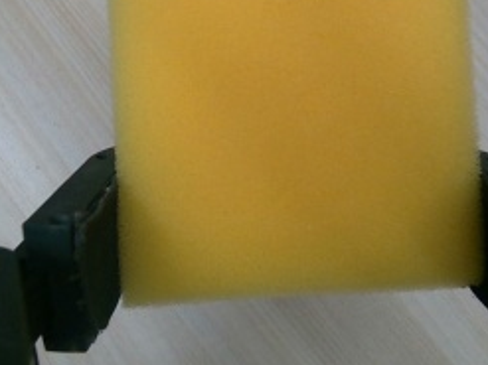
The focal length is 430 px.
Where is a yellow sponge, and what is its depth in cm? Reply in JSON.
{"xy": [297, 127], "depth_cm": 7.9}
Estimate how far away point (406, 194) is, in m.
0.079
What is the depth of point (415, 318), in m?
0.193
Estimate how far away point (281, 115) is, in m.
0.079
